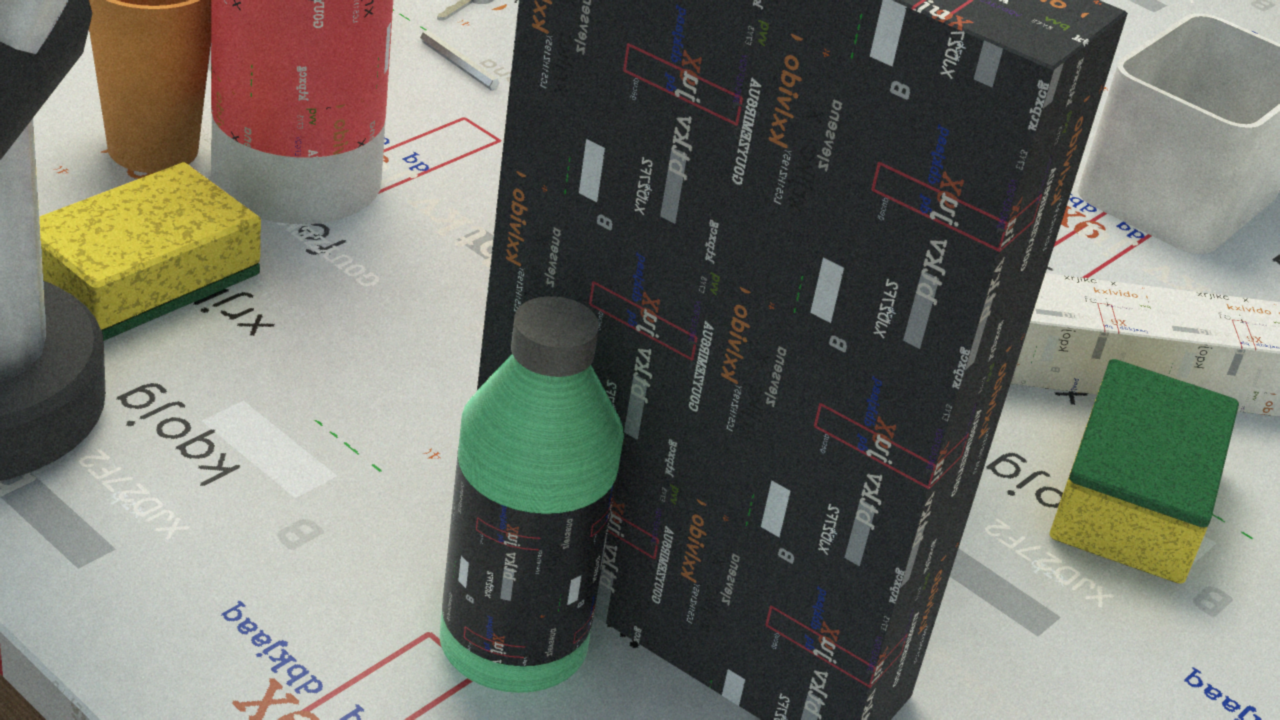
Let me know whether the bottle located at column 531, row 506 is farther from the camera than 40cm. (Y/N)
Y
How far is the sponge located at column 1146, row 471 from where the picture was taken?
87.2cm
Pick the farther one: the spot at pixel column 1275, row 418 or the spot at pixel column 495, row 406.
the spot at pixel column 1275, row 418
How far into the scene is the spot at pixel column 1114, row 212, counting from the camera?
111.5cm
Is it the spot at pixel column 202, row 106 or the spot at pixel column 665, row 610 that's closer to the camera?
the spot at pixel column 665, row 610
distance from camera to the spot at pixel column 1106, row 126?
109.7cm
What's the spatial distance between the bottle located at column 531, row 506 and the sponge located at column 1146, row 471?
30.5cm
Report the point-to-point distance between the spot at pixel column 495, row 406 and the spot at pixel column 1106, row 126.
51.5cm
